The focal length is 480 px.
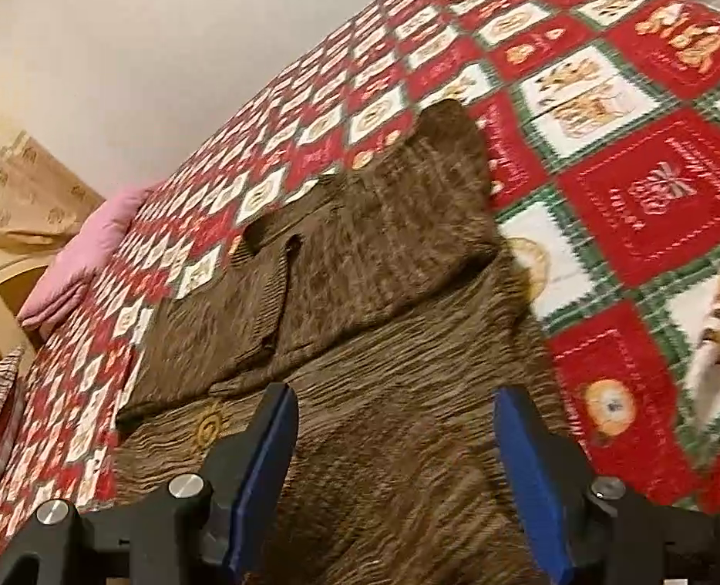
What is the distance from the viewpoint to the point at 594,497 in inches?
2.63

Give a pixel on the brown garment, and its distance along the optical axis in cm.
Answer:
[389, 358], 25.7 cm

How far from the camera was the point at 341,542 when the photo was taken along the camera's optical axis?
195mm

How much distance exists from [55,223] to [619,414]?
87.48 inches

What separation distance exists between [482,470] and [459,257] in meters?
0.113

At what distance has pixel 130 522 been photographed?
7.2 centimetres

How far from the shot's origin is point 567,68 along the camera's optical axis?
1.046ft

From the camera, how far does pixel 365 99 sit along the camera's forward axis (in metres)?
0.586

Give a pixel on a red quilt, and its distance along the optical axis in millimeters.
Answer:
[682, 203], 182 millimeters

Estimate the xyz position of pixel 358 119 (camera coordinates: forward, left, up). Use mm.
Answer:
(556, 3, 212)

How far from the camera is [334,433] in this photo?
23.9cm

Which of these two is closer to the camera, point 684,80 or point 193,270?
point 684,80

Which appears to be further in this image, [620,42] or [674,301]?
[620,42]

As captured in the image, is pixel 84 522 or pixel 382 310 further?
pixel 382 310

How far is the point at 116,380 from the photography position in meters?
0.640

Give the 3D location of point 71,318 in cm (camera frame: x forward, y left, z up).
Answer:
(133.2, 93.6, -9.4)

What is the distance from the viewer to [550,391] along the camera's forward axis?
17.5 cm

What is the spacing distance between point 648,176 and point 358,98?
48.3cm

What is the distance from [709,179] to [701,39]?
0.455ft
